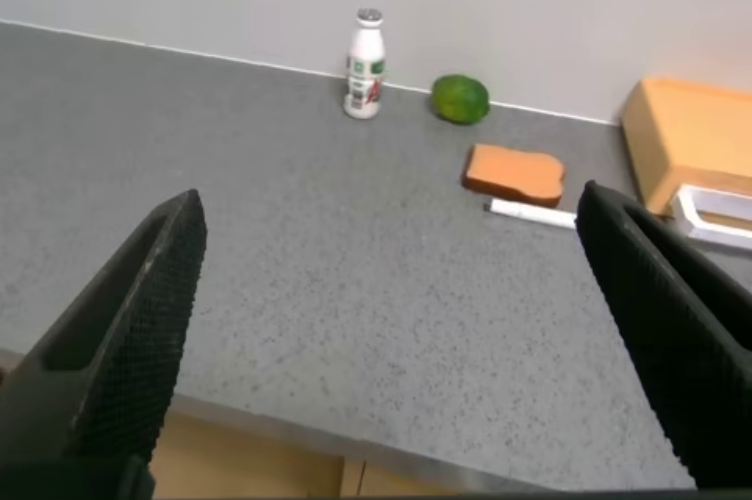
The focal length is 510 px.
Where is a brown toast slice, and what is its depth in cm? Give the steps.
Position in the image: (512, 174)
Endpoints: (468, 167), (562, 183)
Span in the image = √((562 − 468)² + (183 − 167)²) = 95 px
True span ≈ 11.5 cm
Distance = focal length × true span / span in the image = 510 × 11.5 / 95 = 61.7 cm
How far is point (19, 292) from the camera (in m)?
0.476
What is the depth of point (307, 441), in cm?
41.0
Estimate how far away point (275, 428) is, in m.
0.412
